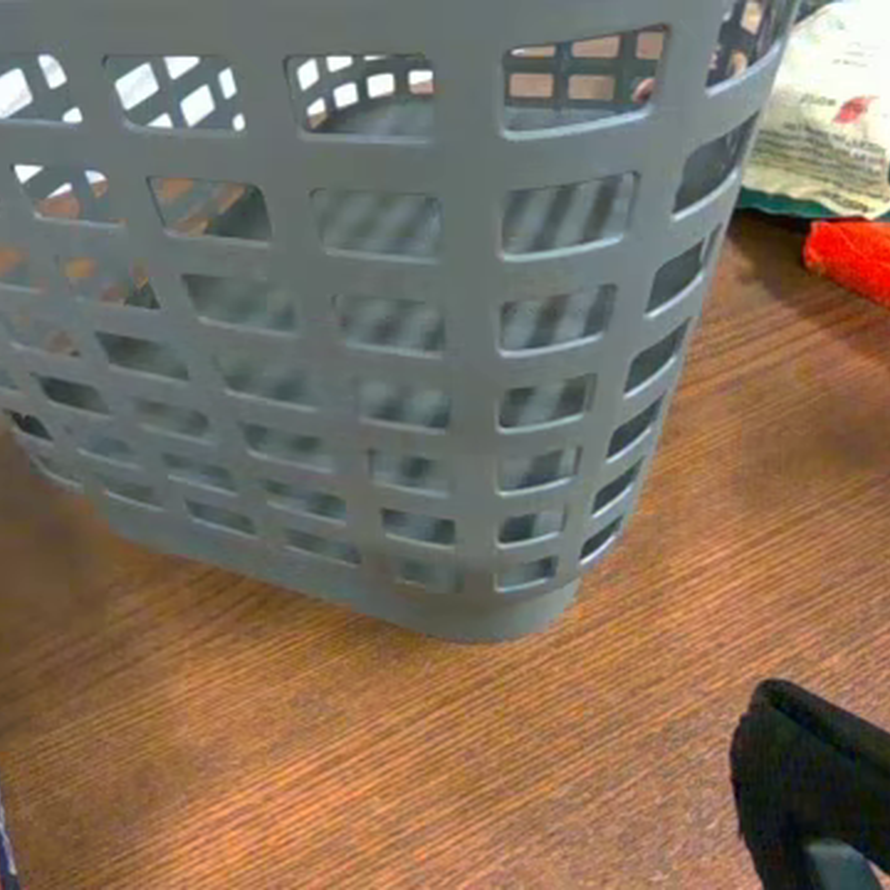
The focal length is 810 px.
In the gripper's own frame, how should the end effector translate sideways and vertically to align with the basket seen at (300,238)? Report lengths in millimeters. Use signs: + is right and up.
[-8, 41]
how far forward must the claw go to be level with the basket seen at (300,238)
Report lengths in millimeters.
84
